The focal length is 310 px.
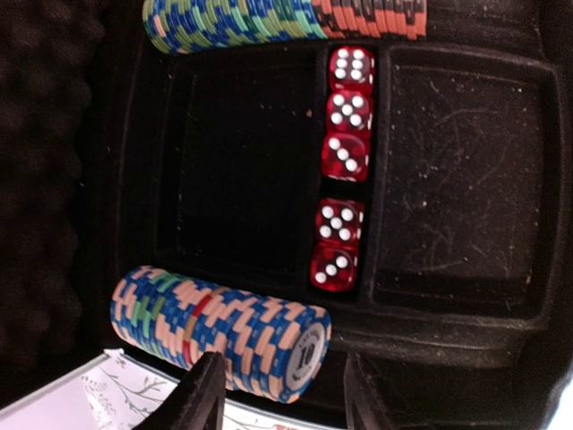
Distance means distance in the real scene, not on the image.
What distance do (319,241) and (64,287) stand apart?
0.117 metres

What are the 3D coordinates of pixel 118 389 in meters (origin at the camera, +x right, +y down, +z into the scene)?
(-0.124, 0.134, 0.179)

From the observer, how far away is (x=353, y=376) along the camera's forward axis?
0.087 meters

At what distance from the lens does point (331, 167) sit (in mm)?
107

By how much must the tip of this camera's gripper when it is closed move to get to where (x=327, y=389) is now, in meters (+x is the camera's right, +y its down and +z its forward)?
(0.017, 0.021, 0.016)

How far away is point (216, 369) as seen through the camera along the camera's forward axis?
0.086 meters

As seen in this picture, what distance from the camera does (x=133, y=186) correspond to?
123 millimetres

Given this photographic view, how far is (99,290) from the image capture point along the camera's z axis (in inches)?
4.72

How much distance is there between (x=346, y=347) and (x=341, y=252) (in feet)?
0.155

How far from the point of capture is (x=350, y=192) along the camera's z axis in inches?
4.44

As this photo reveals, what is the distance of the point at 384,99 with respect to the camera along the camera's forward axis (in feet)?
0.336

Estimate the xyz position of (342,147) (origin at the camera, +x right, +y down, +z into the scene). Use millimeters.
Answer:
(20, -22, 105)

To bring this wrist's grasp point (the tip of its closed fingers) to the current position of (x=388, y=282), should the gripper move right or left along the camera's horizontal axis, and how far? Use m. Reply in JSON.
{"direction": "right", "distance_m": 0.041}

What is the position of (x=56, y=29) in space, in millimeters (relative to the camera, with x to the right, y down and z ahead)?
(-94, -76, 87)

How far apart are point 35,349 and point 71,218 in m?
0.063

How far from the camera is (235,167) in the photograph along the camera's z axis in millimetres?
135

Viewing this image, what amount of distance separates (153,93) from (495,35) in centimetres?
15.5

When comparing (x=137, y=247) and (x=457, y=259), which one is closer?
(x=457, y=259)

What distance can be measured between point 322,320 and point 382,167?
0.202 feet

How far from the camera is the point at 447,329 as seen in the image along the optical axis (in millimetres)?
104

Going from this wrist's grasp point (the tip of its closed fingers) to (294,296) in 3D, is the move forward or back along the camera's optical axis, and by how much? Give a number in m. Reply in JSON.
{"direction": "forward", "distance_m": 0.020}

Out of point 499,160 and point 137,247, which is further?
point 137,247

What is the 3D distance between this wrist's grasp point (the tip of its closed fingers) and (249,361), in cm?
1.2

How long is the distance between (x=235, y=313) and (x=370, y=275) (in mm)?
50
